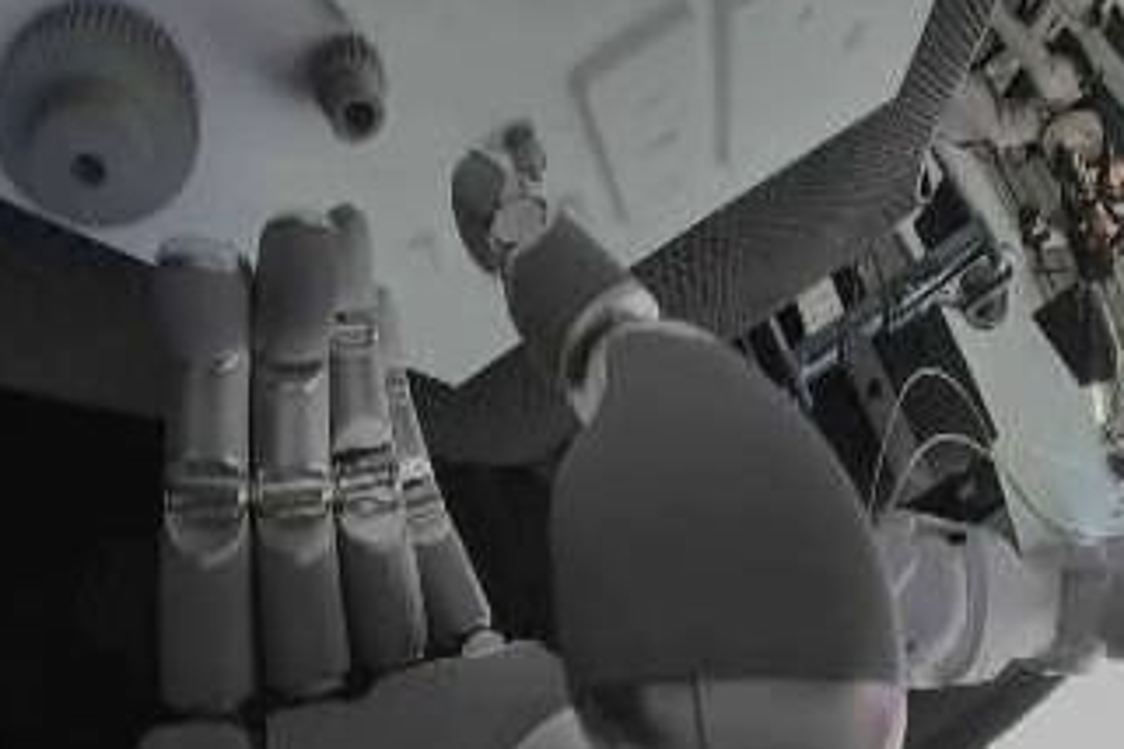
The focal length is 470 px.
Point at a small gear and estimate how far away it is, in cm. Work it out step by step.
Location: (344, 75)
Opposite edges: (318, 104), (383, 68)
Apparent size = √((383 − 318)² + (104 − 68)²) = 74 px
Physical size ≈ 2.0 cm
Distance from the camera = focal length × physical size ÷ apparent size = 470 × 2.0 ÷ 74 = 12.7 cm
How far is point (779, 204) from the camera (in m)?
0.328
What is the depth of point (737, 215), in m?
0.320
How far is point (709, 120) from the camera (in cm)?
20.8
